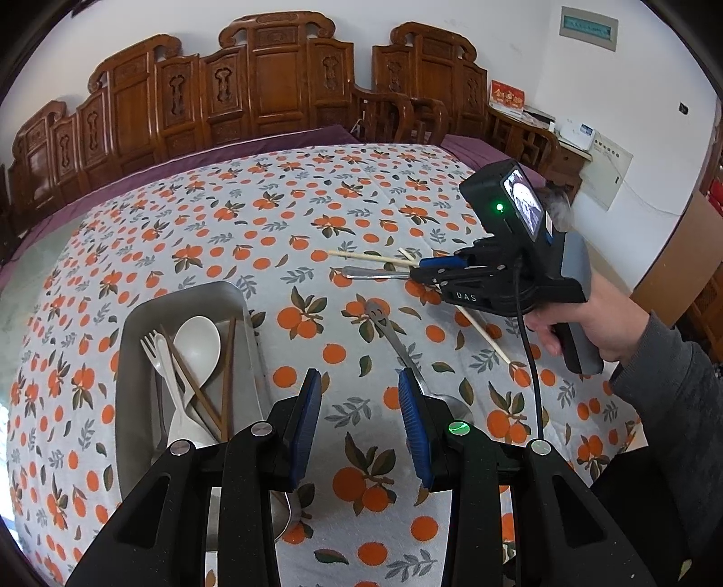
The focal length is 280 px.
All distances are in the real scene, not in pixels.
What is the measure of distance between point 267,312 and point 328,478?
0.170 meters

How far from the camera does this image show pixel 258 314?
0.270 m

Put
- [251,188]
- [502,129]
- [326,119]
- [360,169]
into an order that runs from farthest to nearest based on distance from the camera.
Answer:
[502,129] > [326,119] > [360,169] > [251,188]

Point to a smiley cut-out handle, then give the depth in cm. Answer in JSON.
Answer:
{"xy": [393, 334], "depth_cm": 26.7}

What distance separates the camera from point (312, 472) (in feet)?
0.590

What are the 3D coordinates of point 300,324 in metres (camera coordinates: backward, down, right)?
(-0.267, 0.017, -0.059)

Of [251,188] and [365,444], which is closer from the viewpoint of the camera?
[365,444]

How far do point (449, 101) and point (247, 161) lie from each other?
1229 mm

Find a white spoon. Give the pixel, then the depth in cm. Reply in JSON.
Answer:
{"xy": [198, 343], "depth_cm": 21.7}

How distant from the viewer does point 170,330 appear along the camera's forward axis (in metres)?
0.224

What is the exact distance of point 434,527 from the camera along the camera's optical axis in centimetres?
15.5

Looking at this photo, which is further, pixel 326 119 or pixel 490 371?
pixel 326 119

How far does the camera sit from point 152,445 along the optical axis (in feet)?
0.544

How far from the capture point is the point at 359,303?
0.289m

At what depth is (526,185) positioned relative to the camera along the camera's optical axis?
18.5 cm

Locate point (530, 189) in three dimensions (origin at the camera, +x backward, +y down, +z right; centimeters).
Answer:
(-19.0, -10.1, 14.5)

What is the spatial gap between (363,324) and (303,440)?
193 millimetres

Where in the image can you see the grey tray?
[122,361]

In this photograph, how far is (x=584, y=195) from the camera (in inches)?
48.96

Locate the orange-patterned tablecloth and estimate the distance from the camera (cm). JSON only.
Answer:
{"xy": [316, 203], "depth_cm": 41.7}

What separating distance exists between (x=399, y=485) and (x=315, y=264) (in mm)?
249
